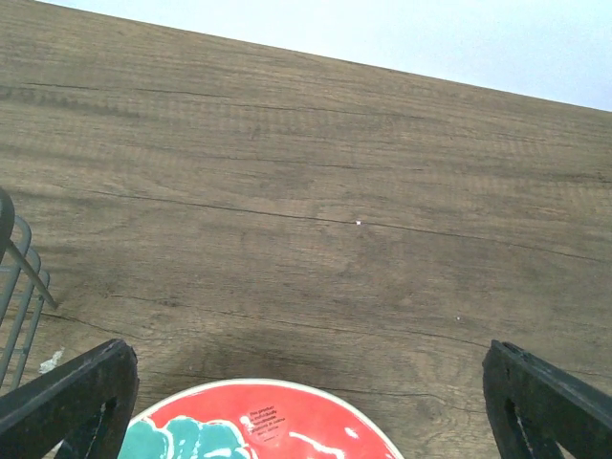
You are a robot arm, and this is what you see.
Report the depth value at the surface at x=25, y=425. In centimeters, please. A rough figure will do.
~6 cm
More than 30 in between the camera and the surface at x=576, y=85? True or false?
false
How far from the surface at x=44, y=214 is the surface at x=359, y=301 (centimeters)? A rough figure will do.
~23 cm
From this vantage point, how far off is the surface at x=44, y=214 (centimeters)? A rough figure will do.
~26 cm
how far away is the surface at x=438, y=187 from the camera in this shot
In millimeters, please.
~321 mm
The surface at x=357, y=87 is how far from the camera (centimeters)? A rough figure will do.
~35 cm
